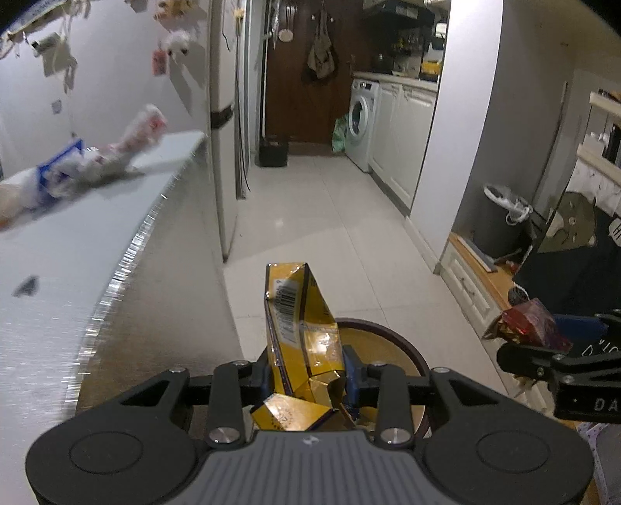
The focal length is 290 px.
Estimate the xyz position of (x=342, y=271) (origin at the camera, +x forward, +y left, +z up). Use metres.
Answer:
(1.383, -0.157, 0.058)

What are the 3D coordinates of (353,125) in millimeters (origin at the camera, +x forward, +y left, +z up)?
(2446, -412, 1500)

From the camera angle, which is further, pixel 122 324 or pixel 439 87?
pixel 439 87

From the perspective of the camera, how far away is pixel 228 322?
536 millimetres

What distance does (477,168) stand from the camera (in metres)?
1.036

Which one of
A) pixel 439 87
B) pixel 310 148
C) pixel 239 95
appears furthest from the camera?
pixel 310 148

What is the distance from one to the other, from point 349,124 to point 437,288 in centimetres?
193.8

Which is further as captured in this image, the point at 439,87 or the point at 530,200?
the point at 439,87

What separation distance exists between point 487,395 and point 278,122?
318.6 centimetres

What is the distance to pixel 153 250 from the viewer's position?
0.220 m

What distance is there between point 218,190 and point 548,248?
1313 mm

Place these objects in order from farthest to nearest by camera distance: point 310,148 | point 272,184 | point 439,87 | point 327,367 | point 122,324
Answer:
point 310,148
point 272,184
point 439,87
point 122,324
point 327,367

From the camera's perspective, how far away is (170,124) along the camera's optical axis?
33.61 inches

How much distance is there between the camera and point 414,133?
1529 millimetres

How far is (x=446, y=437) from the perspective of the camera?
0.054 m

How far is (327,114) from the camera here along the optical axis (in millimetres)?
2718

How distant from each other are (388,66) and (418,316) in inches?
94.35

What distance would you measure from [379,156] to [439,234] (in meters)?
1.068

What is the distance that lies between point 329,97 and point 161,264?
3073 millimetres

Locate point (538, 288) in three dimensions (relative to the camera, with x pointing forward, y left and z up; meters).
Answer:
(0.828, -0.849, -0.019)

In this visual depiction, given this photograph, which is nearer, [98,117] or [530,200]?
[98,117]

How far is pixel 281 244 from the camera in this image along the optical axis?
1519mm

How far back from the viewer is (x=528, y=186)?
1013mm
